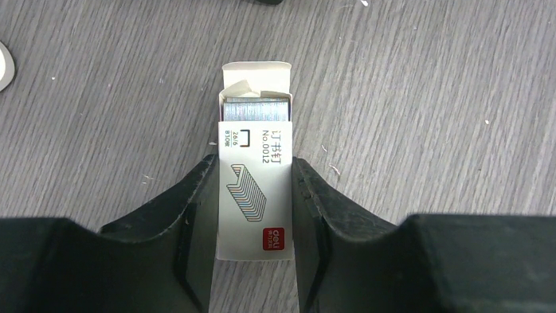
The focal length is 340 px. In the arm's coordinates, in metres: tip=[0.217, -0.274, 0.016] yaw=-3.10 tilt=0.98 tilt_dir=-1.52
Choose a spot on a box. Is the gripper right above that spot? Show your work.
Box: at (254, 141)
Going straight down, the gripper lands at: (253, 165)
Offset right in the picture ≈ 0.001 m
Offset up in the picture ≈ 0.010 m
Picture right, in the arm's axes = (cos(yaw), sin(yaw)) = (cos(-3.10), sin(-3.10)) = (-0.999, -0.042)
Picture up, in the arm's axes = (-sin(yaw), cos(yaw)) = (0.042, -0.999)
Move = offset right × picture right + offset up × picture up = 0.001 × (-0.999, -0.042) + 0.010 × (0.042, -0.999) = (-0.001, -0.010) m
Goal = tip + move = (0.217, -0.274) + (-0.001, -0.010) = (0.216, -0.284) m
Length of the move = √((-0.001)² + (-0.010)²) = 0.010 m
Lined up (within 0.02 m)? 0.010 < 0.02, so yes
